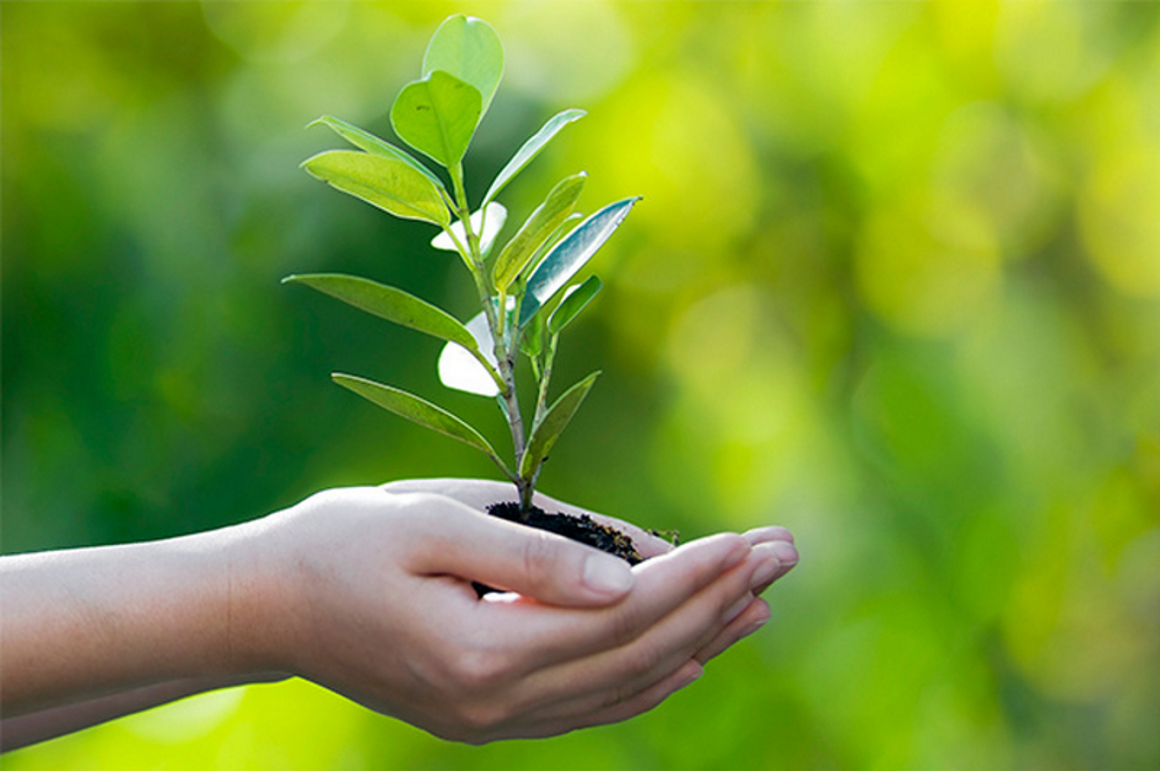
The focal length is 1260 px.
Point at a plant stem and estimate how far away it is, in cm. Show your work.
Pixel: (498, 338)
Endpoints: (457, 164), (529, 509)
Apparent span = √((529 − 457)² + (509 − 164)²) = 352 px
Physical span ≈ 10.6 cm
Distance from the camera = focal length × physical span / apparent span = 1260 × 10.6 / 352 = 37.9 cm
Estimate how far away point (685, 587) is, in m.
0.323
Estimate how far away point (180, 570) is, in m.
0.351
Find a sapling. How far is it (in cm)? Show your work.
Pixel: (471, 234)
Endpoints: (432, 38), (528, 516)
Apparent span = √((528 − 432)² + (516 − 38)²) = 488 px
Physical span ≈ 14.3 cm
Distance from the camera = focal length × physical span / apparent span = 1260 × 14.3 / 488 = 36.9 cm
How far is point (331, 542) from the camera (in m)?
0.336
